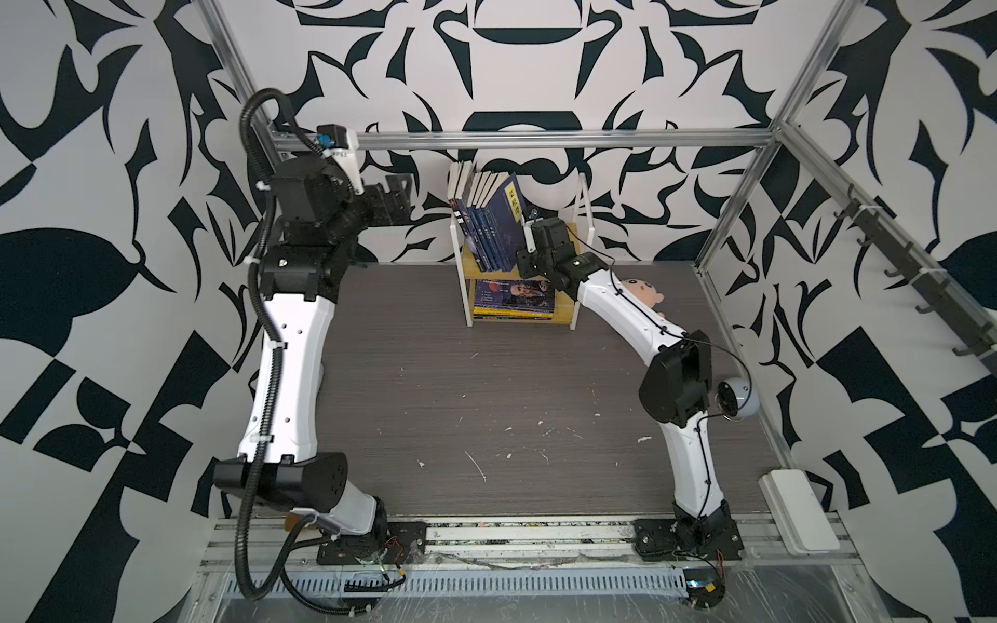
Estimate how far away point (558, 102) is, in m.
0.907
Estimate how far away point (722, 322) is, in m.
1.167
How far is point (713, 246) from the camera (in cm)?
121.0
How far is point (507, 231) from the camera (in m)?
0.903
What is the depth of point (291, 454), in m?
0.402
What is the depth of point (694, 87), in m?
0.883
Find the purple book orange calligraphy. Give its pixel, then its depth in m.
(460, 207), 0.804 m
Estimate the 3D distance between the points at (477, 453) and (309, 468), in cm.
51.0
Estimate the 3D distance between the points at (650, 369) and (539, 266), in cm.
29.3
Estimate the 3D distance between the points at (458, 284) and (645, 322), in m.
0.478
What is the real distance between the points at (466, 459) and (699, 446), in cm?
47.2
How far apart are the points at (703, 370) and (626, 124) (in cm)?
63.9
